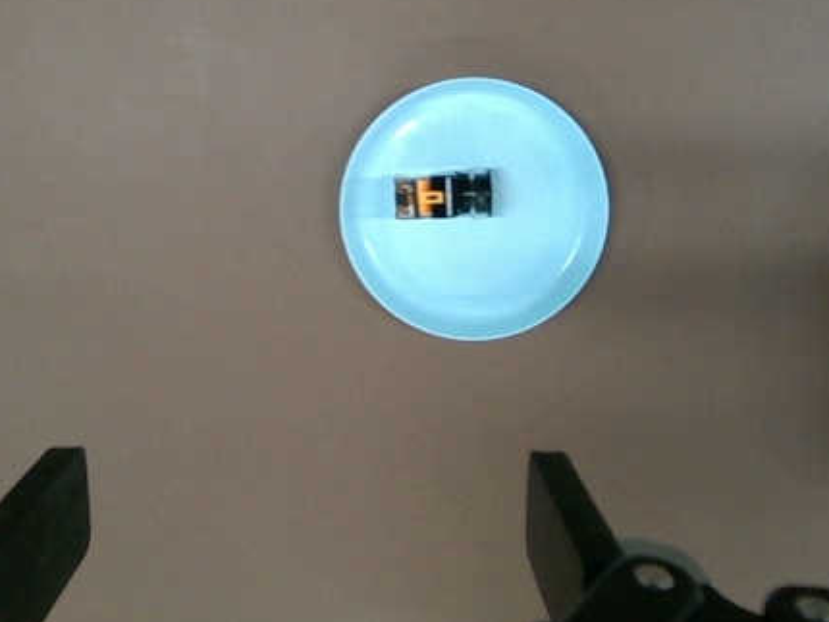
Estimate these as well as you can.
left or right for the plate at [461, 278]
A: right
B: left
A

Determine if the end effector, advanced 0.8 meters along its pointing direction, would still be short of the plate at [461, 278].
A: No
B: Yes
A

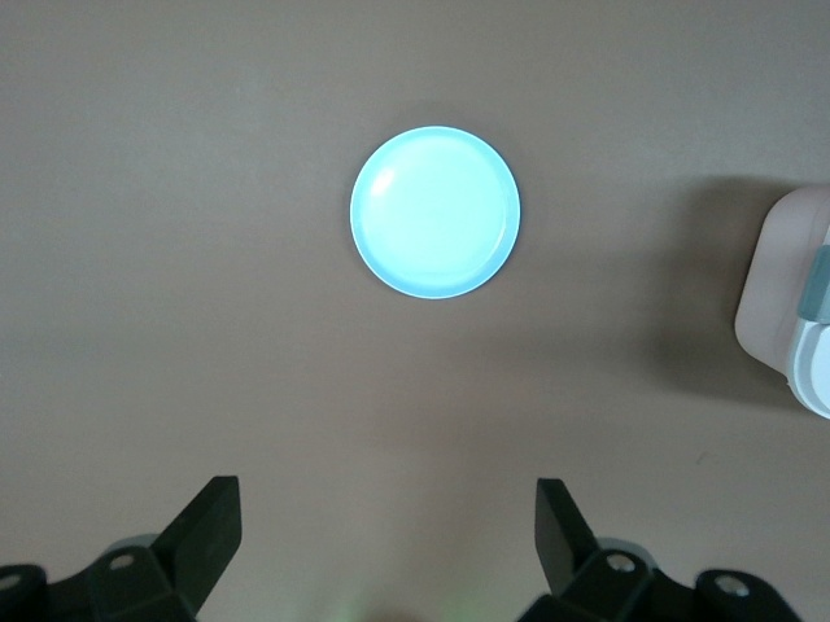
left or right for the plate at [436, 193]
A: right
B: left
A

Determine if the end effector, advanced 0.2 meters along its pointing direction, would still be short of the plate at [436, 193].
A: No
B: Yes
B

